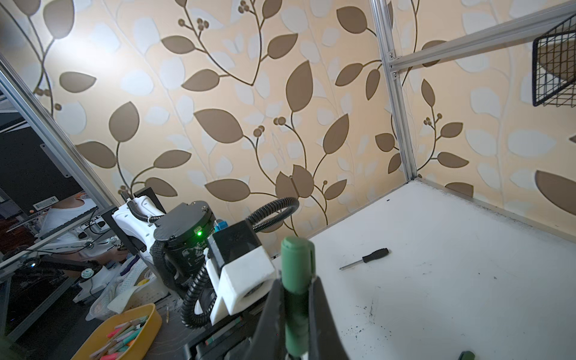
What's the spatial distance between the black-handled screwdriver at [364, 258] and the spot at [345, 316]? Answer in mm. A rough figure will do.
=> 155
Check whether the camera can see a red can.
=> no
